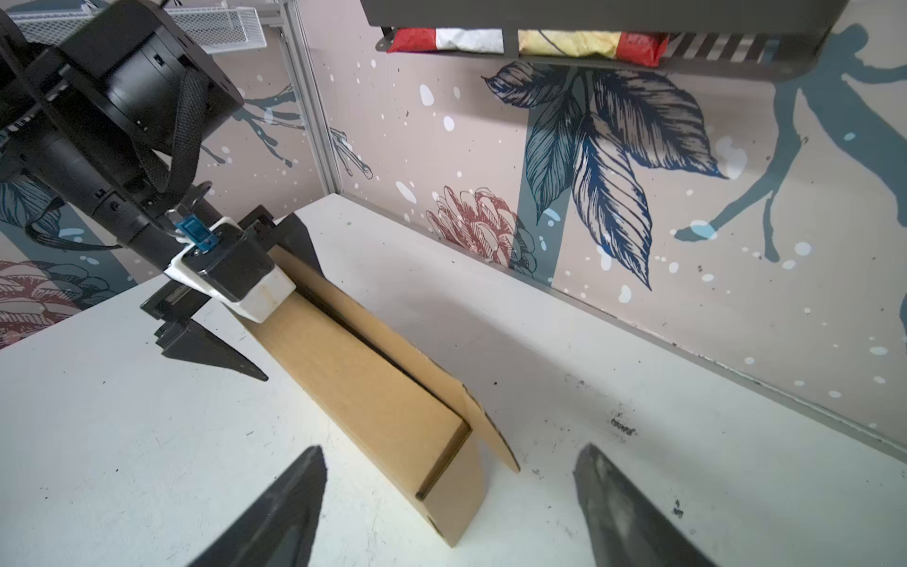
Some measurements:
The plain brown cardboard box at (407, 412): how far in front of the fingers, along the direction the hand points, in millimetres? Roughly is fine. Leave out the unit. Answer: 92
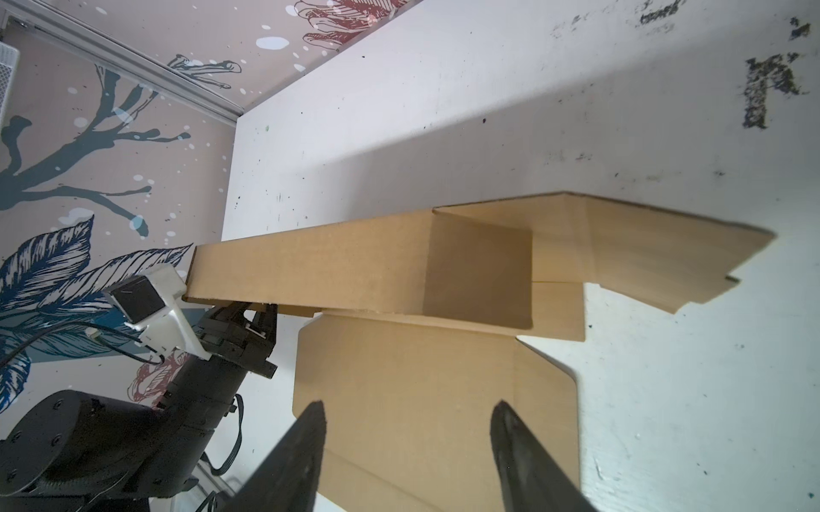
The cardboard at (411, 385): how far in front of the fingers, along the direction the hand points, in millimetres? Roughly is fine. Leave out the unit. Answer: 161
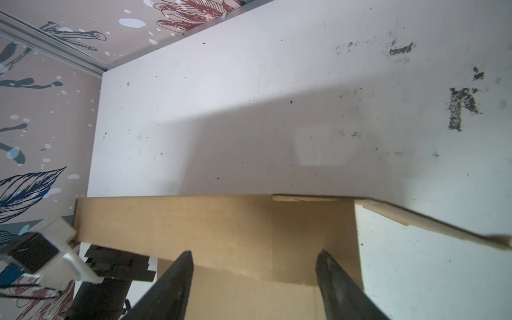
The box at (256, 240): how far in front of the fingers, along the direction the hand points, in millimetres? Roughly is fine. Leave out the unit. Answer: 20
